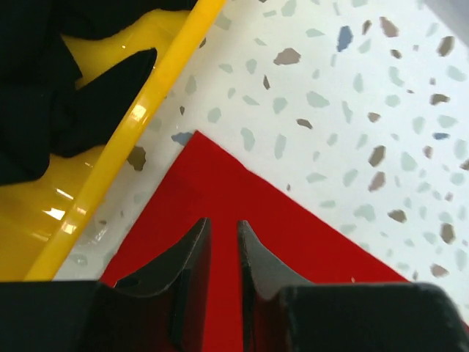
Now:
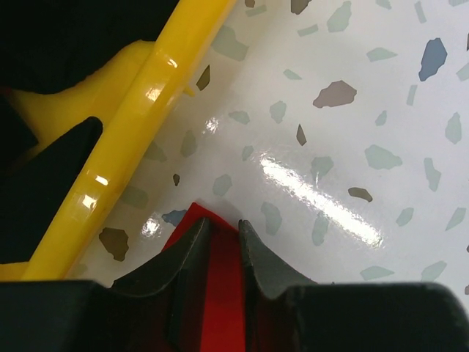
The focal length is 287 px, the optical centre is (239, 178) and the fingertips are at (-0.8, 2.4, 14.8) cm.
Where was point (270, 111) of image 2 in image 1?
[246, 65]
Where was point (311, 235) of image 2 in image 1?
[274, 151]
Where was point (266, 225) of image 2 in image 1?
[244, 143]
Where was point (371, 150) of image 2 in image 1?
[309, 94]
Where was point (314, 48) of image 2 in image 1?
[273, 25]
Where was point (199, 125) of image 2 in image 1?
[198, 72]
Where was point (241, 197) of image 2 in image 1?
[227, 124]
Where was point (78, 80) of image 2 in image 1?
[114, 32]
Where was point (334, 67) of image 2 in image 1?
[286, 39]
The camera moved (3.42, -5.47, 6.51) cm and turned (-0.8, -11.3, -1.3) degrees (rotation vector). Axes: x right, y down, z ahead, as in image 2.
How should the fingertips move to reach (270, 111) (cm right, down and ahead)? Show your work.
Same point in image 1: (246, 65)
Lens distortion: small
With the camera's turn undone = (246, 65) rotated by (0.8, 11.3, 1.3) degrees = (307, 58)
Parallax in y = 58 - 111 = -53 px
Pixels from centre = 58 - 178 = -120 px
Depth = (focal length × move down - pixels from centre × move ahead) / parallax = (287 × (-5.47) - (-120) × 6.51) / (-53) = (-1569.89 - (-781.2)) / (-53) = -788.69 / (-53) = 14.9 cm
Right of the camera = (x - centre x) × depth / focal length = (270 - 239) × 14.9 / 287 = 1.6 cm
Down from the camera = (y - centre y) × depth / focal length = (111 - 178) × 14.9 / 287 = -3.5 cm
From the fingertips = (right, down, depth) - fingertips = (1.6, -3.5, 14.9) - (-0.8, 2.4, 14.8) = (2.4, -5.9, 0.1) cm
Is that point where the fingertips would close? no
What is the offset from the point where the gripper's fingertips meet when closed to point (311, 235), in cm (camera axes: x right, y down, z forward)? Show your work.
Same point in image 1: (274, 151)
Lens distortion: small
With the camera's turn undone = (274, 151) rotated by (0.8, 11.3, 1.3) degrees = (334, 147)
Parallax in y = 147 - 235 = -88 px
Pixels from centre = 147 - 178 = -31 px
Depth = (focal length × move down - pixels from centre × move ahead) / parallax = (287 × (-5.47) - (-31) × 6.51) / (-88) = (-1569.89 - (-201.81)) / (-88) = -1368.08 / (-88) = 15.5 cm
Right of the camera = (x - centre x) × depth / focal length = (311 - 239) × 15.5 / 287 = 3.9 cm
Down from the camera = (y - centre y) × depth / focal length = (235 - 178) × 15.5 / 287 = 3.1 cm
From the fingertips = (right, down, depth) - fingertips = (3.9, 3.1, 15.5) - (-0.8, 2.4, 14.8) = (4.7, 0.7, 0.7) cm
Is that point where the fingertips would close? maybe
